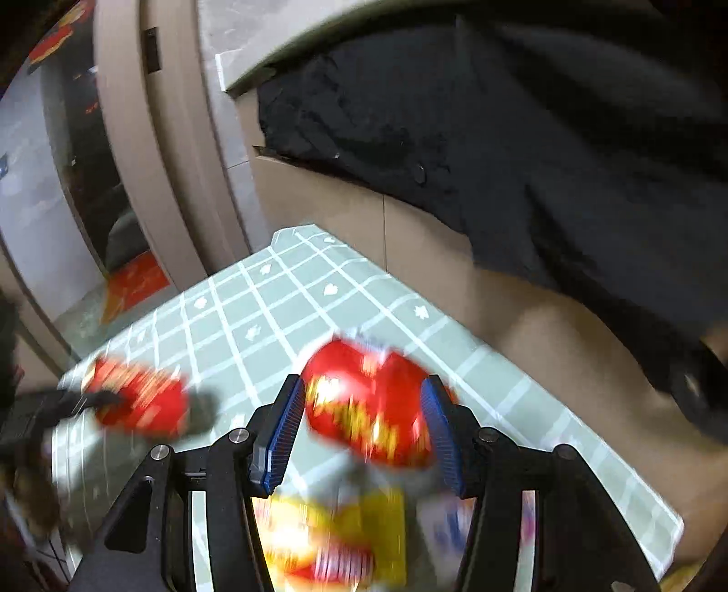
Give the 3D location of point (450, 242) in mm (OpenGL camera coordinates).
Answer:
(74, 54, -222)

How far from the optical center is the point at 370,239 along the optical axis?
323mm

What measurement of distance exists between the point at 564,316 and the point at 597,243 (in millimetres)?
70

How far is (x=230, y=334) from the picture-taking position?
10.83 inches

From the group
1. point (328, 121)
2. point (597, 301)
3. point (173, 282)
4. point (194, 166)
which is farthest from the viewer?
point (173, 282)

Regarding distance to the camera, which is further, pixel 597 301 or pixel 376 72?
pixel 376 72

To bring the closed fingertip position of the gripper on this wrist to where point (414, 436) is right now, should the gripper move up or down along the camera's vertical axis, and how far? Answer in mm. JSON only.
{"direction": "down", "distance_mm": 35}

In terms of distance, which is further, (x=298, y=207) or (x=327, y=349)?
(x=298, y=207)

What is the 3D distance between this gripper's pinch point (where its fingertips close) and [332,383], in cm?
4.5

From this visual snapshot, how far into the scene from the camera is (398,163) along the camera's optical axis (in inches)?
7.87

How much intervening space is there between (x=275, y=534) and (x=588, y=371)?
23.8 cm

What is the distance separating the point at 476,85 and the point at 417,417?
0.19 meters

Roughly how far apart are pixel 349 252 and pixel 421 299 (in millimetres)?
124

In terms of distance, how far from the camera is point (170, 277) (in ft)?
2.09

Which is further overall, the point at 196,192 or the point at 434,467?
the point at 196,192

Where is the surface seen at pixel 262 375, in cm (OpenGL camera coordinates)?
(-9.0, -6.1, -23.5)

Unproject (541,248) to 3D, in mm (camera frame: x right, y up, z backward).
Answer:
(102, 33, -134)

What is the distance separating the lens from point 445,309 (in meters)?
0.27

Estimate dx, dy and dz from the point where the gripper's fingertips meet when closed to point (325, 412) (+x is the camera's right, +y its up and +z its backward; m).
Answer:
(-0.024, -0.028, -0.032)

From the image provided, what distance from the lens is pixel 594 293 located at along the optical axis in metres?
0.11

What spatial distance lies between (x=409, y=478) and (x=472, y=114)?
227mm

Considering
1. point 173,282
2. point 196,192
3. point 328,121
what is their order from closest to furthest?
point 328,121 → point 196,192 → point 173,282

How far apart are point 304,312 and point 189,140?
549mm

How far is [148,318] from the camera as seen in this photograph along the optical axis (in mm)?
308

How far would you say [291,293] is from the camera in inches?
12.31

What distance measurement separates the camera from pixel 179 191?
55.7cm

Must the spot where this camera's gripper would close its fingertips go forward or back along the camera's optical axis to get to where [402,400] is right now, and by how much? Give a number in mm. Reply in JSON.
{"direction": "forward", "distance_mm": 26}
